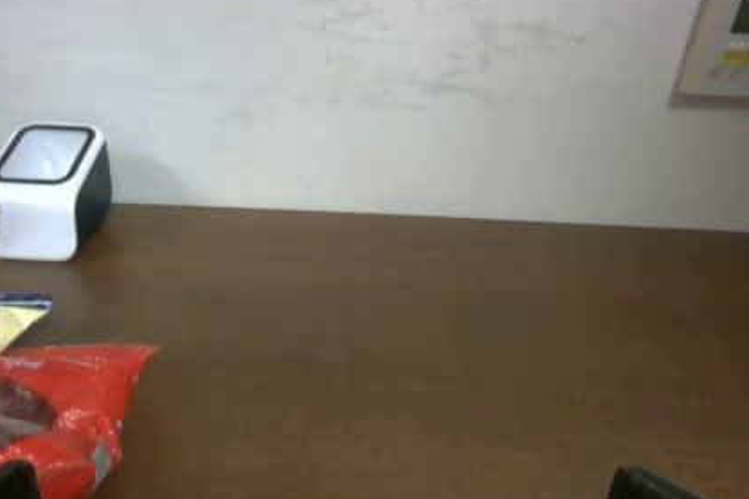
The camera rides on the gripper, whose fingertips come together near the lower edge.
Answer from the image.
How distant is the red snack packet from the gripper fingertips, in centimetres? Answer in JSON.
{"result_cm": 25.3}
